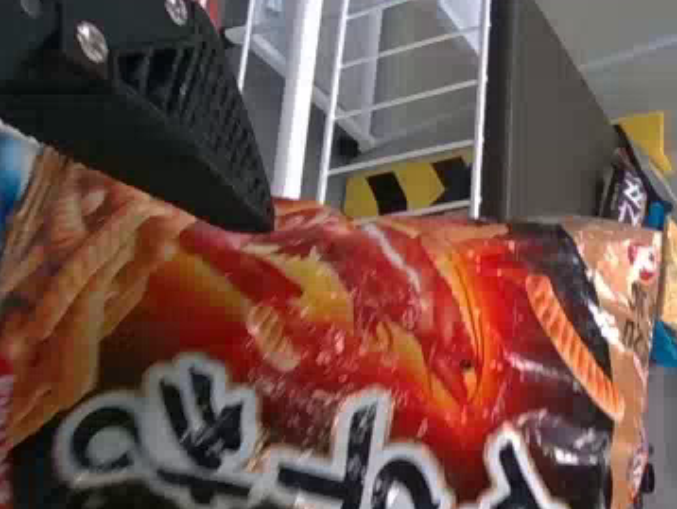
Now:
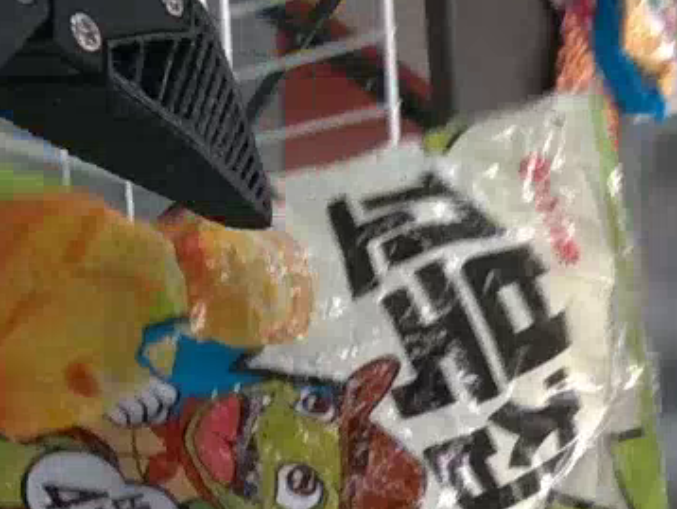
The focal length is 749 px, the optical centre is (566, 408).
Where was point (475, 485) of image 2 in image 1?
out of view
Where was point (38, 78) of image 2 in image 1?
on the gripper
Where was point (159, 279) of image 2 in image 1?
out of view
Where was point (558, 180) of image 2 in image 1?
out of view
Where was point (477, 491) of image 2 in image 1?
out of view
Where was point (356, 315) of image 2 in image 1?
out of view
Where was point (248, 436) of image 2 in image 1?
out of view
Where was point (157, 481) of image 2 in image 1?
out of view
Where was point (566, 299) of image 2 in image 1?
out of view
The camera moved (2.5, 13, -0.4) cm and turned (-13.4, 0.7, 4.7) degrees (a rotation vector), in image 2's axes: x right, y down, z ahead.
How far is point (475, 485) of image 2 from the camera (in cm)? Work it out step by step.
In image 1: out of view, so can't triangulate
Estimated depth ≈ 21.6 cm
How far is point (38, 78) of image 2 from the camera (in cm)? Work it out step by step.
In image 1: it moves with the camera, so can't triangulate
Estimated depth ≈ 10.4 cm
